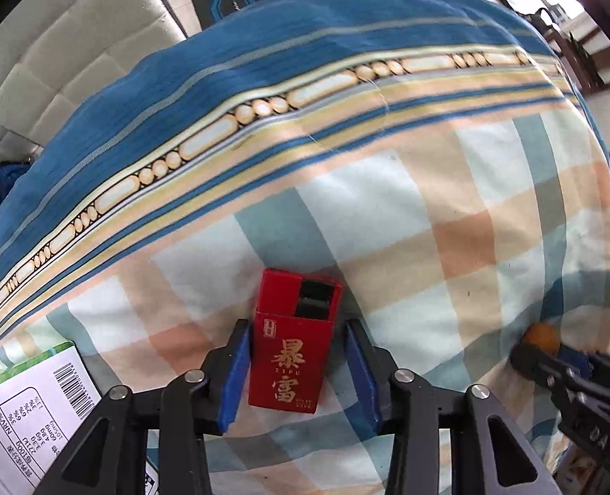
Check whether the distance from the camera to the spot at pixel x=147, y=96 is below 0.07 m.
no
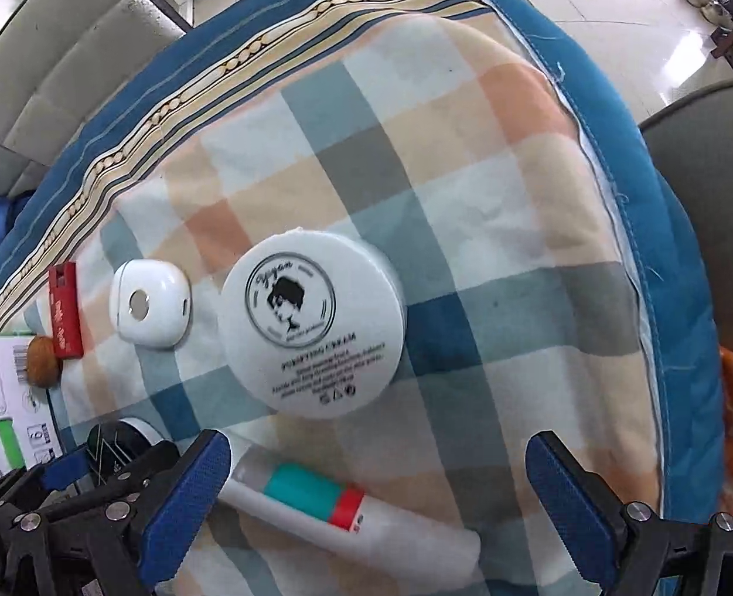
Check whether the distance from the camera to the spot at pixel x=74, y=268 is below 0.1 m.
no
